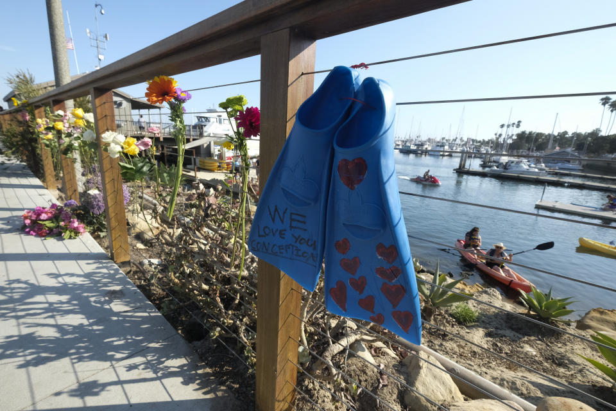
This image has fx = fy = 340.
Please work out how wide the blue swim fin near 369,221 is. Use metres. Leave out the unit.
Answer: 0.17
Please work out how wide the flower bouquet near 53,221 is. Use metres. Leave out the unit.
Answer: 0.22
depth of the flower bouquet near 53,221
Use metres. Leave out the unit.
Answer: 2.40
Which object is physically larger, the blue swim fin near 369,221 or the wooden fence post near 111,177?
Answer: wooden fence post
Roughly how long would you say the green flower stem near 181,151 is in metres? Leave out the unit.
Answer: 0.43
